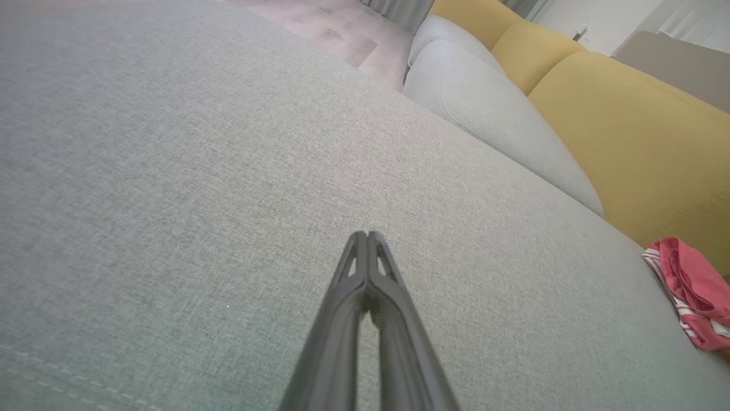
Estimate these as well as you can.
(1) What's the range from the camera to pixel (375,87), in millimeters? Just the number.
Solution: 382
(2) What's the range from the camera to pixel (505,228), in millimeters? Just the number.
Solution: 274
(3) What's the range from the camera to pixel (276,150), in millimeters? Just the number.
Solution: 205
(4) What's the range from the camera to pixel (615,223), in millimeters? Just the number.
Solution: 720
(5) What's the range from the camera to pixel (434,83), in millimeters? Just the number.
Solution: 800
